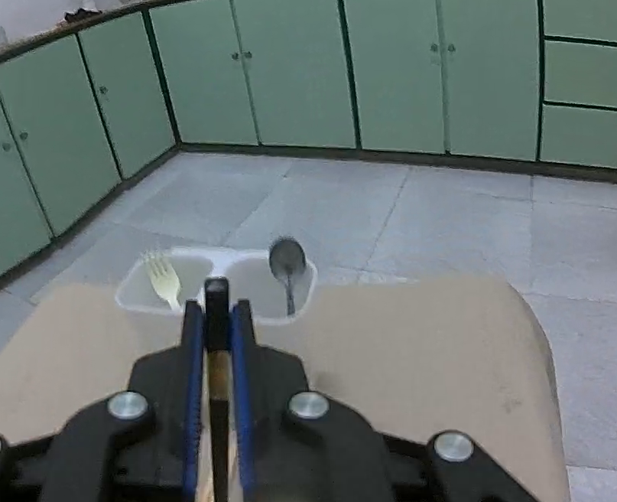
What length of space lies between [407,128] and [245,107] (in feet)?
2.394

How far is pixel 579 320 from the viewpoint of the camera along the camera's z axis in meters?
1.060

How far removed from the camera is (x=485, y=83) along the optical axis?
152.3cm

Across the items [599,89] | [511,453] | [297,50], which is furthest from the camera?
[297,50]

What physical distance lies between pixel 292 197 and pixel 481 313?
4.430ft

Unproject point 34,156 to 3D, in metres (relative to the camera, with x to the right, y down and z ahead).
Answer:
(-0.977, -0.330, 1.454)

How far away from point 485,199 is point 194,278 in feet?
4.595

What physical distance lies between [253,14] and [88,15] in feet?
2.391

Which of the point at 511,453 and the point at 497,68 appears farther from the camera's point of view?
the point at 497,68

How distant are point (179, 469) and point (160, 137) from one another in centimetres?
224.3

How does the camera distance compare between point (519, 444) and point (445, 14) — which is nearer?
point (519, 444)

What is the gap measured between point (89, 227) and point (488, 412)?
174.4 centimetres

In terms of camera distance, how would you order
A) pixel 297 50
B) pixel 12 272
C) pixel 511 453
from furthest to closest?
1. pixel 297 50
2. pixel 12 272
3. pixel 511 453

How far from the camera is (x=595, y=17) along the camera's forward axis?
1.213 meters

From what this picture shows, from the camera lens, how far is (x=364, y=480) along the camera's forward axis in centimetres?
6.3

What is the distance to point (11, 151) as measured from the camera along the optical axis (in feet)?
4.453

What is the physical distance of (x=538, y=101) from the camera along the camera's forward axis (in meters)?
1.480

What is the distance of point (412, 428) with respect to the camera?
0.363 meters

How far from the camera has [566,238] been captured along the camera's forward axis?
4.342 ft

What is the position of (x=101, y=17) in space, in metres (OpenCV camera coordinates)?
(-0.841, -0.976, 1.645)

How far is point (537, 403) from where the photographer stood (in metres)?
0.358

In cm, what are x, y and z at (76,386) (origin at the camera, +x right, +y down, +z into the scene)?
(-23.1, 14.6, 42.4)
